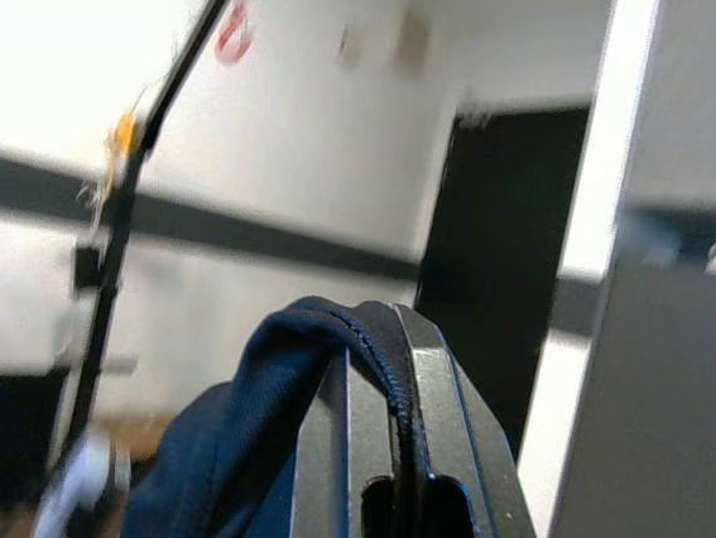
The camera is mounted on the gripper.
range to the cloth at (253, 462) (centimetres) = 10.2
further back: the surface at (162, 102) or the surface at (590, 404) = surface at (162, 102)
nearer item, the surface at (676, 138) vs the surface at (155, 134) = surface at (676, 138)
